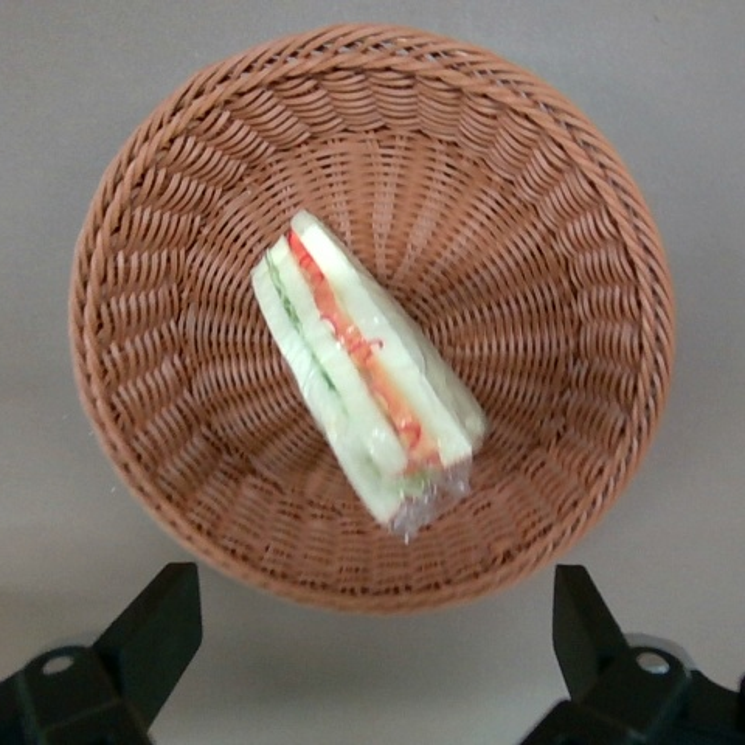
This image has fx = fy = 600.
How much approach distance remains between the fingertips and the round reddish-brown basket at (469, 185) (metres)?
0.167 m.
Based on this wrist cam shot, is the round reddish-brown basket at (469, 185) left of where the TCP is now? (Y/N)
N.
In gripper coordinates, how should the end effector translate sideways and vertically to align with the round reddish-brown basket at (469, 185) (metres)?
0.035 m to the right, 0.126 m up.
